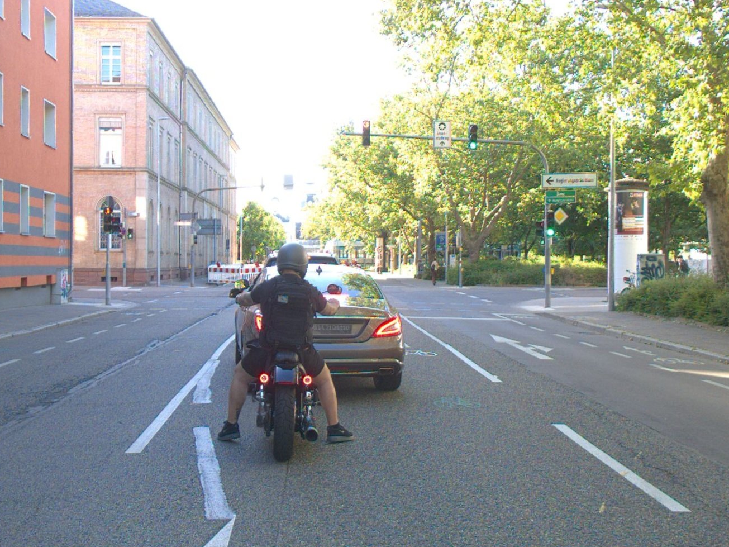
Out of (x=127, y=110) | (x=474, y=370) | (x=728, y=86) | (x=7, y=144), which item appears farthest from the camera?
(x=127, y=110)

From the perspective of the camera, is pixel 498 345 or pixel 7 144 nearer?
pixel 498 345

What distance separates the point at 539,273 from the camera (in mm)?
52519

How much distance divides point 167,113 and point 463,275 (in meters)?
20.5

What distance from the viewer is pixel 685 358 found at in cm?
1529

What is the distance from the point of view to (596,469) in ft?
22.4

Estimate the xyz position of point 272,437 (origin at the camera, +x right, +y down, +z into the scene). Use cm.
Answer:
(-69, 117, 677)

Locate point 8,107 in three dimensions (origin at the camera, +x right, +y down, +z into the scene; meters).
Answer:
(-9.78, -4.34, 24.33)

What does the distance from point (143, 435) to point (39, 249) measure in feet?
69.0

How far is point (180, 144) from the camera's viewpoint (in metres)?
59.7

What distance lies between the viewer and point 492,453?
24.4 feet

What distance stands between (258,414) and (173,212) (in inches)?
2025

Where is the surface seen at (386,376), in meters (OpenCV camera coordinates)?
(0.26, 1.14, 10.50)

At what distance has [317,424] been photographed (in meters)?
7.38

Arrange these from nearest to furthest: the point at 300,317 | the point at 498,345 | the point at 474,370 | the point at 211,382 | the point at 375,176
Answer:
the point at 300,317, the point at 211,382, the point at 474,370, the point at 498,345, the point at 375,176

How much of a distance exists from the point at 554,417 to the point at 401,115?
146 ft

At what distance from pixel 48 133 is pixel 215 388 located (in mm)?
20916

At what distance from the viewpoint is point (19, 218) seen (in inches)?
998

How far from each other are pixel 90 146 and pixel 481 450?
4362 centimetres

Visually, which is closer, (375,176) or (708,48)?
(708,48)

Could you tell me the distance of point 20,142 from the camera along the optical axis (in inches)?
1002

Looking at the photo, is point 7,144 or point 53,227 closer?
point 7,144

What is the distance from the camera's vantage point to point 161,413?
9.09 meters
